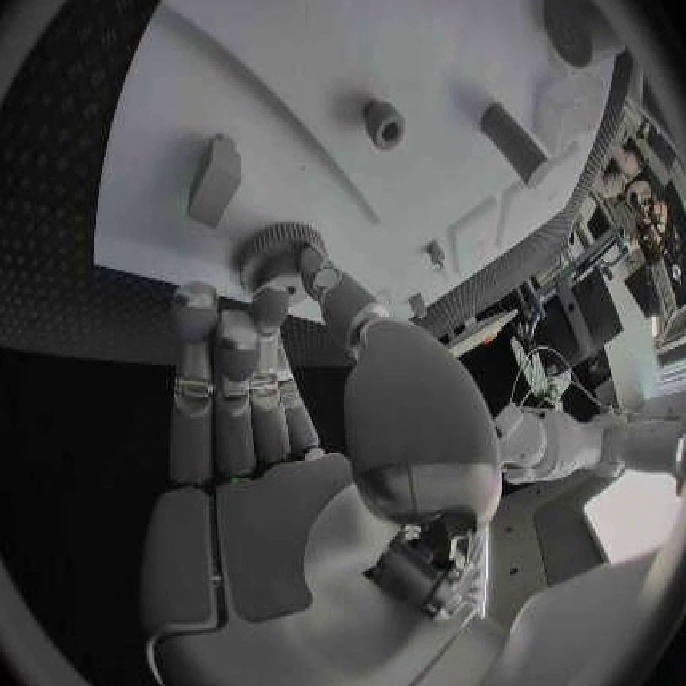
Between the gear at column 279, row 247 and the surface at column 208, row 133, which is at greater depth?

The gear at column 279, row 247.

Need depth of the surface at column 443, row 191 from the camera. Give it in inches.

4.8in.

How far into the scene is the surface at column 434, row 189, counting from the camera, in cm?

11.7cm.

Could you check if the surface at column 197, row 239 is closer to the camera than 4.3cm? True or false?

False.

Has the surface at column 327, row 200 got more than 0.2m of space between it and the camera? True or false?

False.

